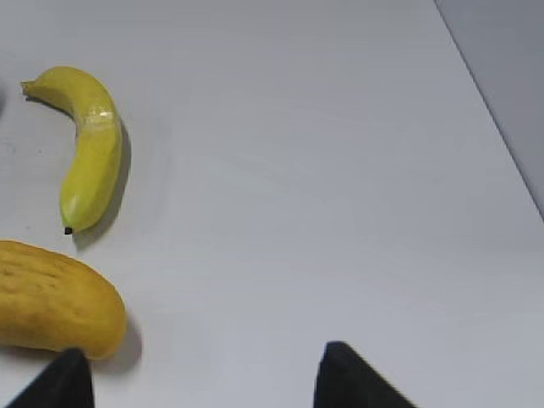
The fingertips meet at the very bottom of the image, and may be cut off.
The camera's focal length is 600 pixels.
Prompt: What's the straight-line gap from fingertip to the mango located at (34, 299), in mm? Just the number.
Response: 232

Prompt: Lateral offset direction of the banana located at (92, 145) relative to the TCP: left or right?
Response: left

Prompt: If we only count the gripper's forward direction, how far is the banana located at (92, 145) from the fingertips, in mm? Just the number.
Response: 334

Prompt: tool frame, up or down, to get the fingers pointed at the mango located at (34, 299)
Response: down

